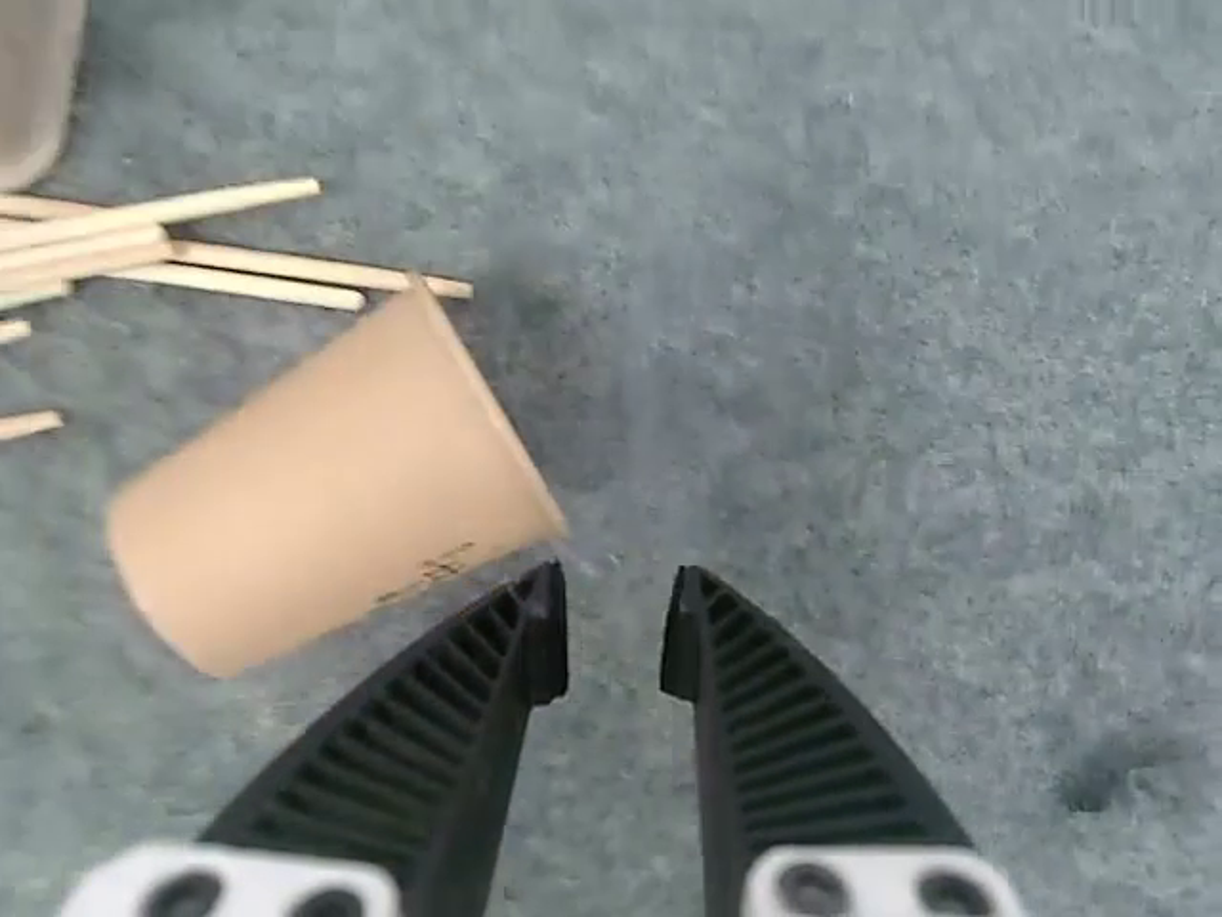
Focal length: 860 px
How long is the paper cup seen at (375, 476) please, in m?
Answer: 0.087 metres or so.
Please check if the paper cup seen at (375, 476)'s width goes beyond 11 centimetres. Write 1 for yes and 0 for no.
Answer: 0
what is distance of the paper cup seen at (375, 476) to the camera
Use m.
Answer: Depth: 0.183 metres.
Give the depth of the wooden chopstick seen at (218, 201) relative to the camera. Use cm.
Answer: The wooden chopstick seen at (218, 201) sits about 23.8 centimetres away.
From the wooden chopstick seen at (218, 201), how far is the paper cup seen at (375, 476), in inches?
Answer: They're about 4.3 inches apart.
